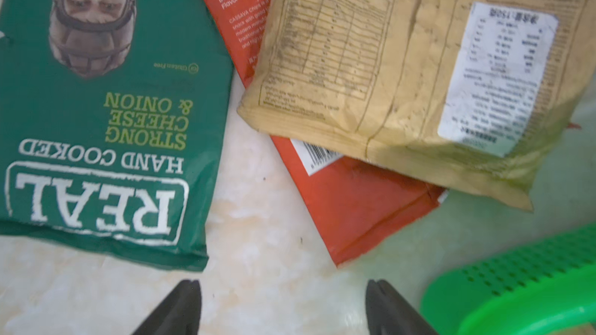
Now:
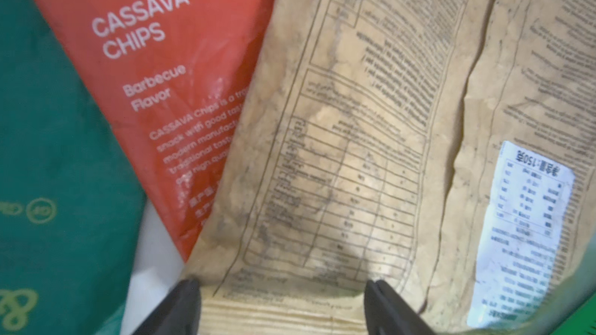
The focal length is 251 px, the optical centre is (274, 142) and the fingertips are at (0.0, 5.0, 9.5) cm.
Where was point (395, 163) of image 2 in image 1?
[360, 14]
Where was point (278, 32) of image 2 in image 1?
out of view
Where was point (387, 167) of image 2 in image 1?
[353, 16]
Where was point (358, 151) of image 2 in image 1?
[330, 4]
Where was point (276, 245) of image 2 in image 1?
[286, 59]
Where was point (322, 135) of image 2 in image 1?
out of view
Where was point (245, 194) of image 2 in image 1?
[270, 37]
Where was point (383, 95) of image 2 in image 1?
out of view
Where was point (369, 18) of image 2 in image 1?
out of view
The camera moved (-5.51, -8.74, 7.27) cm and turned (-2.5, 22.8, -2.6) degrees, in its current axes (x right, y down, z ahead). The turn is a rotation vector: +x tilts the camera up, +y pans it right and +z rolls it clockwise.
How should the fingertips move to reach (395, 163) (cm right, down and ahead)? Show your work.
In image 1: (360, 14)
Lens distortion: small, but non-square pixels can throw off triangulation
Estimated depth ≈ 10.4 cm
Right of the camera = (x − centre x) × depth ÷ focal length = (395 − 274) × 10.4 ÷ 251 = 5.0 cm
Down from the camera = (y − centre y) × depth ÷ focal length = (163 − 142) × 10.4 ÷ 251 = 0.9 cm
From the fingertips = (right, down, depth) − fingertips = (5.0, 0.9, 10.4) − (0.0, 5.0, 9.5) = (5.0, -4.1, 0.9) cm
Would closing now pinch that exact spot? no
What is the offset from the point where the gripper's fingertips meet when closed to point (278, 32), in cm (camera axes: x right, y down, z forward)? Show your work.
In image 1: out of view, so can't triangulate
Estimated depth ≈ 8.6 cm
Right of the camera ≈ 0.2 cm
Down from the camera ≈ -3.5 cm
From the fingertips = (right, down, depth) − fingertips = (0.2, -3.5, 8.6) − (0.0, 5.0, 9.5) = (0.2, -8.5, -0.9) cm
Would closing now pinch that exact spot? no
